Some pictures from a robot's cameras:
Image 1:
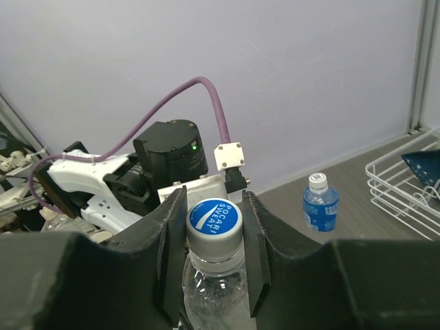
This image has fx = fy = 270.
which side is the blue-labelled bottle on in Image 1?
right

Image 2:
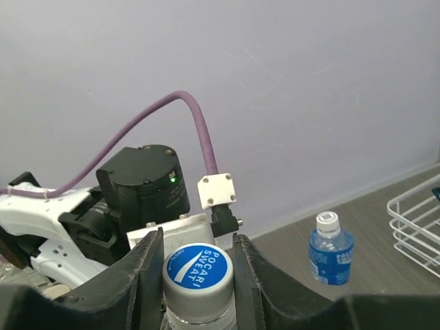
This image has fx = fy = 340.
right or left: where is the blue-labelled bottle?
right

